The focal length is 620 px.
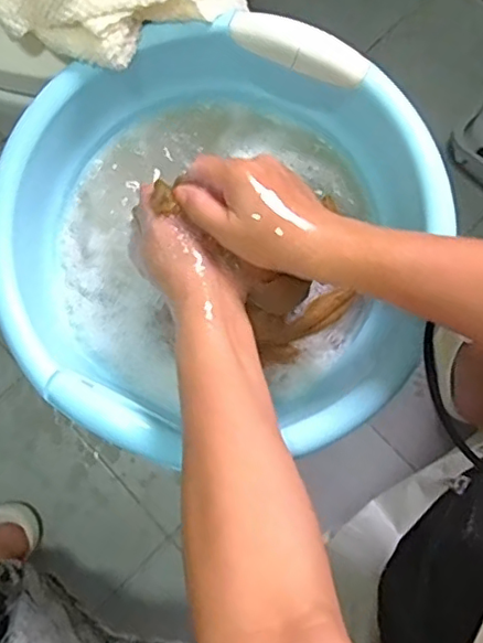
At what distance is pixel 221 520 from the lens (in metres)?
0.344

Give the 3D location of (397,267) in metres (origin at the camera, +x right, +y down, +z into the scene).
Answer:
(0.095, -0.035, 0.395)

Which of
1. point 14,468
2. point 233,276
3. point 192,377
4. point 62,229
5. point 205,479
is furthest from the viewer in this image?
point 14,468

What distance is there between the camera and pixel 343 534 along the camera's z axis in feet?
2.180

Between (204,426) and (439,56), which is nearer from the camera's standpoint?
(204,426)

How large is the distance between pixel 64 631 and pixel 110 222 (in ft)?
1.279

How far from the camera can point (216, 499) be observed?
35.1cm

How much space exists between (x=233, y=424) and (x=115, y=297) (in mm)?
190

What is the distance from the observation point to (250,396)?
39.1 centimetres

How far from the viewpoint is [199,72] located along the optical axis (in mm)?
529

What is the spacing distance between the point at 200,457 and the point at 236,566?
0.205 ft

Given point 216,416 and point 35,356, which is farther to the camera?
point 35,356

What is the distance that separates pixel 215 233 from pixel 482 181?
2.123 ft

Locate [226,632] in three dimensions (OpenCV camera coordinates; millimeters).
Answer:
(-9, 144, 314)

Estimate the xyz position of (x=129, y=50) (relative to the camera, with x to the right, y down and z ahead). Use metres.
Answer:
(-0.088, -0.214, 0.462)

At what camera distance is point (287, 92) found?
536mm

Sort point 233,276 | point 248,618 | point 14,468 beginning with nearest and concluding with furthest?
point 248,618, point 233,276, point 14,468

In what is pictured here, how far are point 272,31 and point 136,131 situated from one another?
153mm

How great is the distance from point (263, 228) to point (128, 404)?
0.159m

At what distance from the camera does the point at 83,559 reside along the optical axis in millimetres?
870

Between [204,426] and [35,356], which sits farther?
[35,356]

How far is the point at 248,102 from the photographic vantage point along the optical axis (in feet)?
1.810

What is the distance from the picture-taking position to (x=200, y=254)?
429mm
